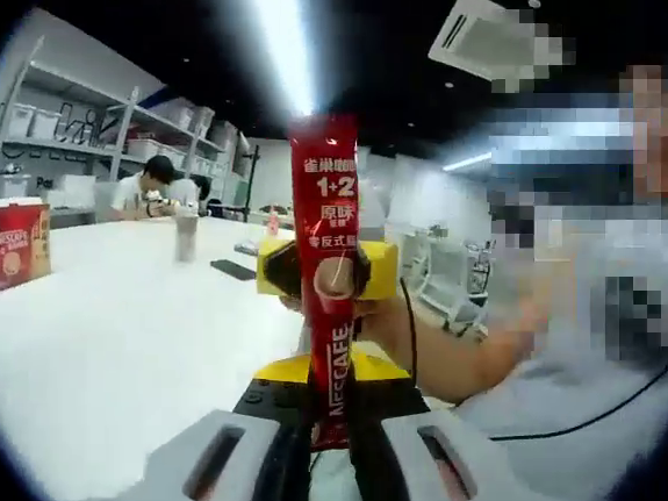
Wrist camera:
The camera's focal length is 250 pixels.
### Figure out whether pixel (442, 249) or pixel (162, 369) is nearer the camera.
pixel (162, 369)

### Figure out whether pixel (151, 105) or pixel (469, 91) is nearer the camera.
pixel (469, 91)

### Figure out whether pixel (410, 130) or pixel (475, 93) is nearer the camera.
pixel (475, 93)

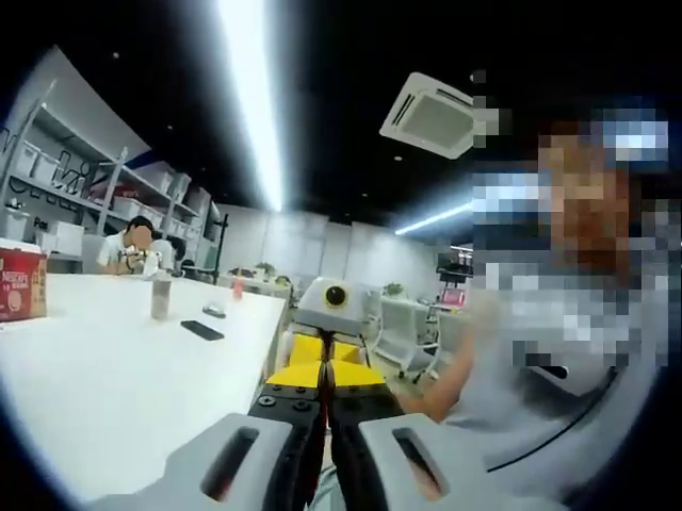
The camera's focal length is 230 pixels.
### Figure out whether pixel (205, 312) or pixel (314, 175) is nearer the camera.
pixel (205, 312)

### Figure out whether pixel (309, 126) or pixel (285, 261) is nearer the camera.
pixel (309, 126)

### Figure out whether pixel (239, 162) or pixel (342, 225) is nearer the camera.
pixel (239, 162)

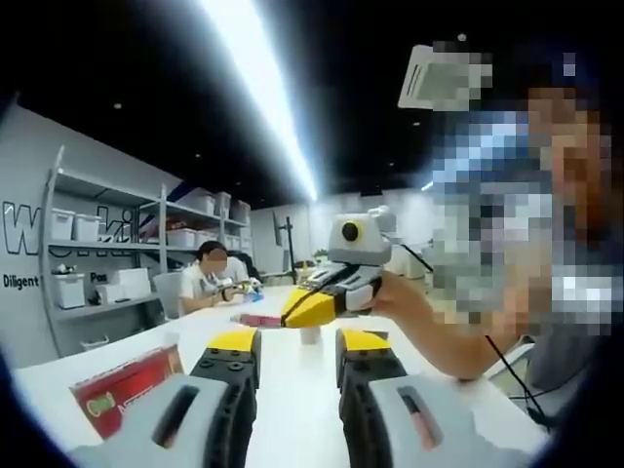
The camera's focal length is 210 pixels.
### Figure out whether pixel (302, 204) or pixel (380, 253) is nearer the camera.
pixel (380, 253)

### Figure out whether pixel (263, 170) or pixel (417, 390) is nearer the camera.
pixel (417, 390)

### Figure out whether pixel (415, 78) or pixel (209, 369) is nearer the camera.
pixel (209, 369)

